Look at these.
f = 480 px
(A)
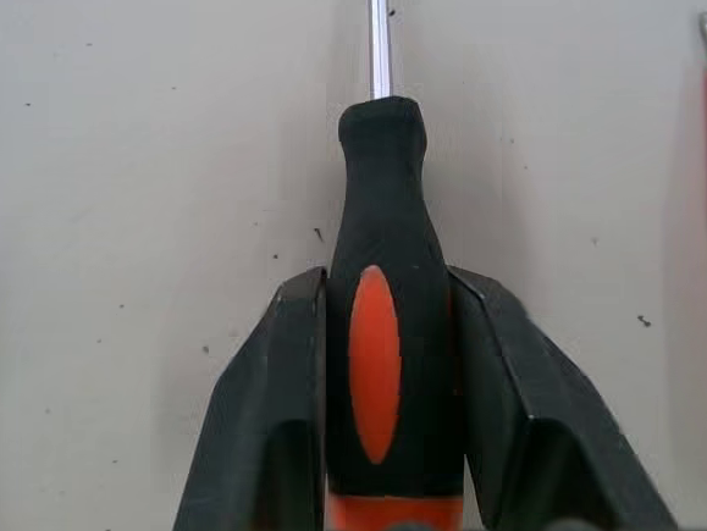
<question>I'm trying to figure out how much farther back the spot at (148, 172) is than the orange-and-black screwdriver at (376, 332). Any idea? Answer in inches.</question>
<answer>about 1.3 in</answer>
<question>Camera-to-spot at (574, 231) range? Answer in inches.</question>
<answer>about 4.1 in</answer>
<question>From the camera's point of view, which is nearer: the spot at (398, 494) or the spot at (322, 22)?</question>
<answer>the spot at (398, 494)</answer>
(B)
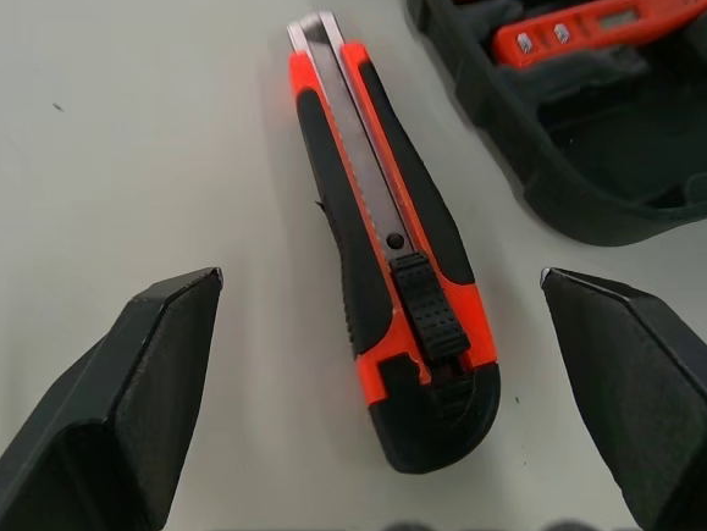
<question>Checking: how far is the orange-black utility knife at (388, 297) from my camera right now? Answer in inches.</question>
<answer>about 5.3 in</answer>
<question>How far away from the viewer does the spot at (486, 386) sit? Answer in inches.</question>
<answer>about 4.9 in</answer>
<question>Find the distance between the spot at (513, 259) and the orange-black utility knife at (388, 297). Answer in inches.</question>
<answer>about 1.7 in</answer>
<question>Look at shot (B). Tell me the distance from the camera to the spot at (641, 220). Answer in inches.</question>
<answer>about 5.3 in</answer>
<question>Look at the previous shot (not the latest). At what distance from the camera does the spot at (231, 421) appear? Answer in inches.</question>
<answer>about 2.4 in</answer>
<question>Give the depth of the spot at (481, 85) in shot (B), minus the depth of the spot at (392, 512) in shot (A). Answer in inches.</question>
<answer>3.4 in</answer>
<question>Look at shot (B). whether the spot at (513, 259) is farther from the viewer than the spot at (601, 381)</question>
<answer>yes</answer>
